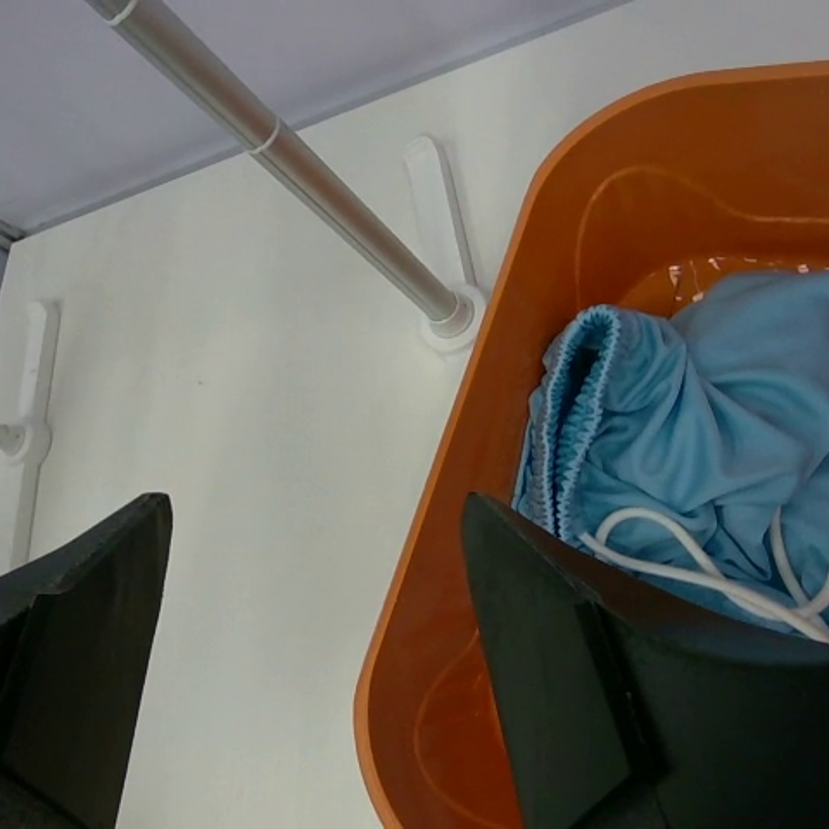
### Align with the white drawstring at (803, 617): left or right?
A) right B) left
A

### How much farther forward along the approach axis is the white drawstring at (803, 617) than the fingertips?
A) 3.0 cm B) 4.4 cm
B

